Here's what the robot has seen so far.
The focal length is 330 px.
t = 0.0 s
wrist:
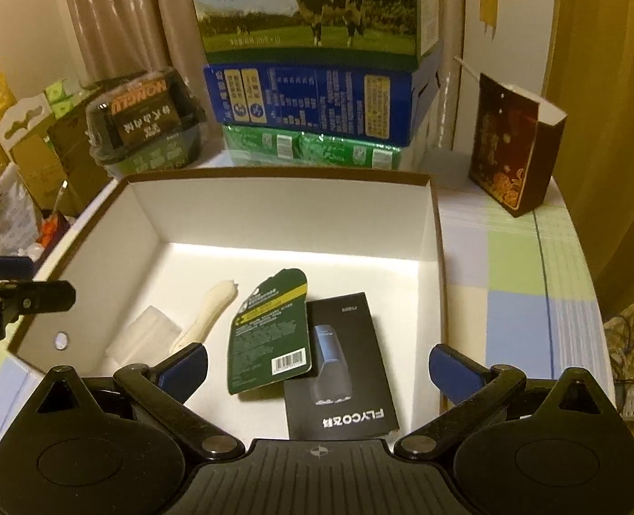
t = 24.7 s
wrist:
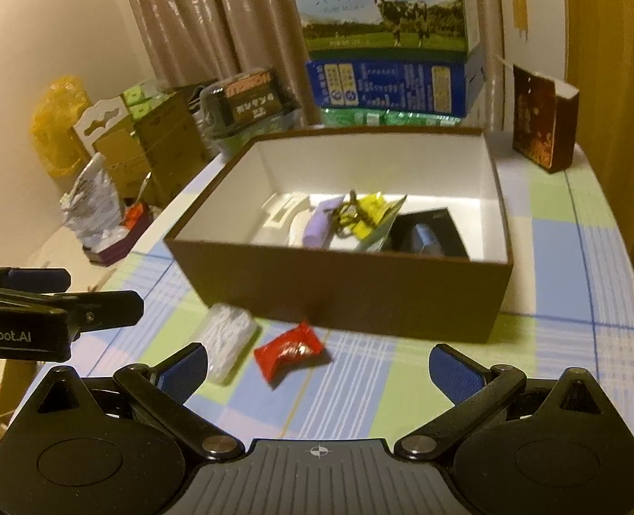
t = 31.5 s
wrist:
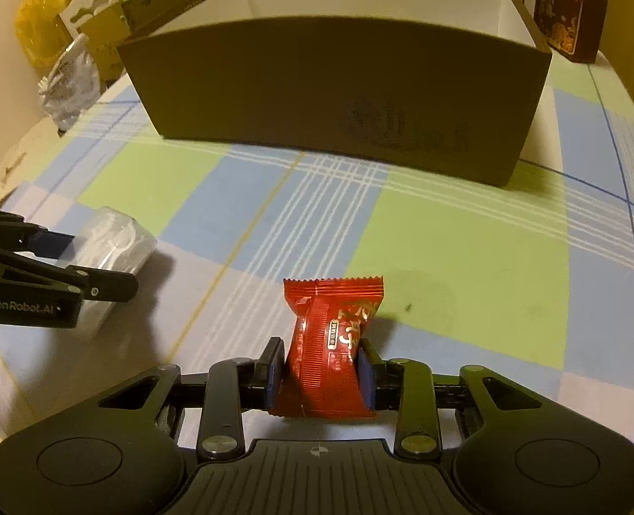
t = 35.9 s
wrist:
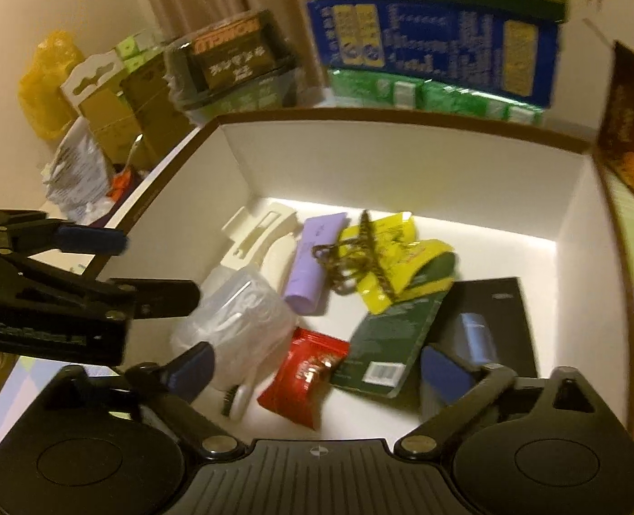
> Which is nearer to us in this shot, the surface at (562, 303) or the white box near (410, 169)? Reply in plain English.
The closer one is the surface at (562, 303).
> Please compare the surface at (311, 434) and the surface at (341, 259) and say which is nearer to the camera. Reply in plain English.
That would be the surface at (311, 434).
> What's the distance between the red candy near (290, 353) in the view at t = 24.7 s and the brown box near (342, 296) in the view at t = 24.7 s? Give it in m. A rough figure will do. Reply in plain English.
The distance is about 0.08 m.
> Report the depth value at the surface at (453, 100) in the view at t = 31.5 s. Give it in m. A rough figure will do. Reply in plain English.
Roughly 0.19 m.
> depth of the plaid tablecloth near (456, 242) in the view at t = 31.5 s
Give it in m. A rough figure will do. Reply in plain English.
Depth: 0.21 m.
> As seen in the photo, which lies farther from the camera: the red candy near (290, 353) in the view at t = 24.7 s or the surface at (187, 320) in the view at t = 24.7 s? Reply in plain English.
I think the surface at (187, 320) in the view at t = 24.7 s.
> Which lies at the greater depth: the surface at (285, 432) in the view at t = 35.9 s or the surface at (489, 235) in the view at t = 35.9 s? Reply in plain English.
The more distant is the surface at (489, 235) in the view at t = 35.9 s.
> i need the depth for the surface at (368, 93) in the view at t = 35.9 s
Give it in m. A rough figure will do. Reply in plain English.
Roughly 0.37 m from the viewpoint.
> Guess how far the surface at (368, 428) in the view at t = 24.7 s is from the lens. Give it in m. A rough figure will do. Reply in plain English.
0.27 m.
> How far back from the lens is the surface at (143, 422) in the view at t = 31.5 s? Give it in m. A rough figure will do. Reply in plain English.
0.06 m from the camera.
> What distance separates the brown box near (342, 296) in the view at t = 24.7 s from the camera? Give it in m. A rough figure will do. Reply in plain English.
0.31 m, roughly.
